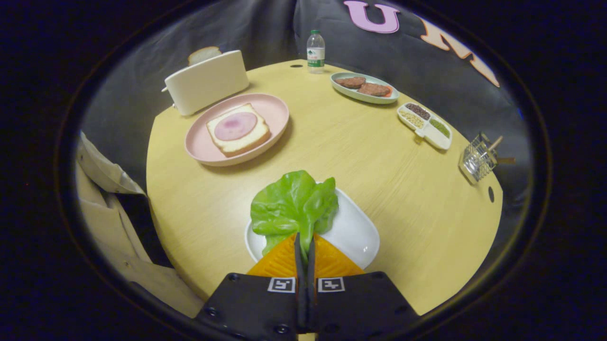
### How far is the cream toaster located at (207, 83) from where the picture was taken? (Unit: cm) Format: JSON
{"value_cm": 26.3}

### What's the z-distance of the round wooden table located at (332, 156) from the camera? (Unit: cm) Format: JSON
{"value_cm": 25.3}

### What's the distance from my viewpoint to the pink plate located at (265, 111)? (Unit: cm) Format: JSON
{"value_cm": 28.9}

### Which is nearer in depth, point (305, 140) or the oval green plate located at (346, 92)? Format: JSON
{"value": "point (305, 140)"}

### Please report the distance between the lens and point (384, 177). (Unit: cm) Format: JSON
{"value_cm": 23.2}

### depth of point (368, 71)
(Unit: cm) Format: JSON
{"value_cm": 48.6}

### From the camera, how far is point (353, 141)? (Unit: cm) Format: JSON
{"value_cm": 27.2}

